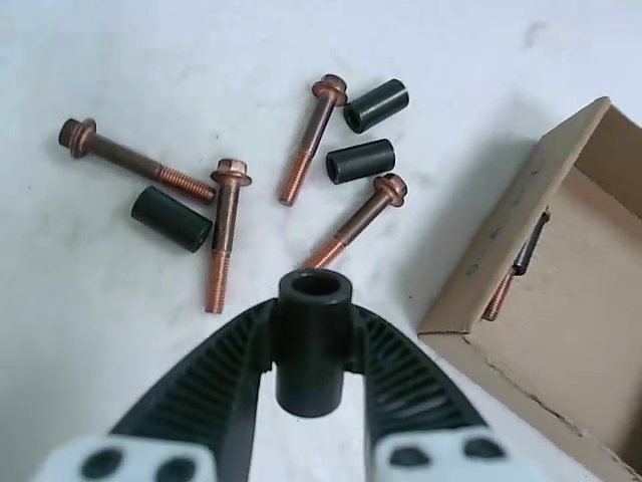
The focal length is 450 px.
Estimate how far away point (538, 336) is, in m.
0.252
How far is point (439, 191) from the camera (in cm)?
26.2
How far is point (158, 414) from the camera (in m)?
0.086
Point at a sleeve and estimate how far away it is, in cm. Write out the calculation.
Location: (313, 346)
Endpoints: (311, 268), (311, 417)
Size in the image = 417 − 268 = 149 px
Real size ≈ 4.2 cm
Distance = focal length × real size / size in the image = 450 × 4.2 / 149 = 12.7 cm
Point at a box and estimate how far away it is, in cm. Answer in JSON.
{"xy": [499, 263], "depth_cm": 20.5}
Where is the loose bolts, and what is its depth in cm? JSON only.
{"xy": [224, 226], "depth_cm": 22.2}
